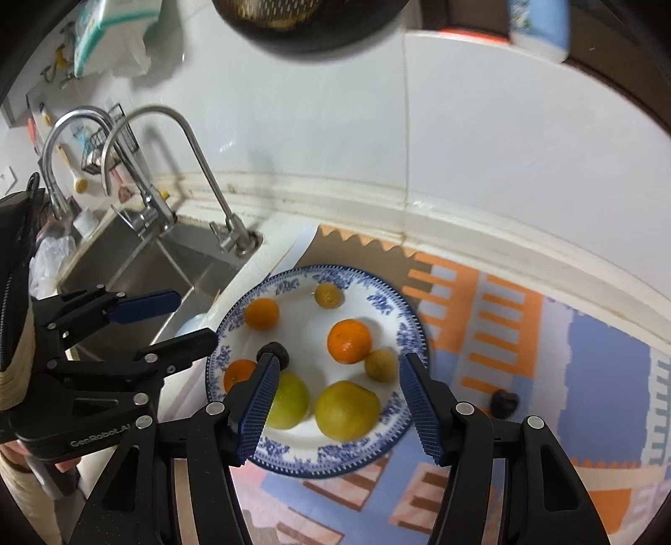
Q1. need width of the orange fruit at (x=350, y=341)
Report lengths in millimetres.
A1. 39mm

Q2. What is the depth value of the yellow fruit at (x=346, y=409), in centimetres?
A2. 16.6cm

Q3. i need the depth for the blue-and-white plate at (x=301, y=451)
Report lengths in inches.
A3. 7.1in

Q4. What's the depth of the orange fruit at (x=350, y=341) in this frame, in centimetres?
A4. 21.0cm

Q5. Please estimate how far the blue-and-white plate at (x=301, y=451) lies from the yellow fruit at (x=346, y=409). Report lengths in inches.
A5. 2.5in

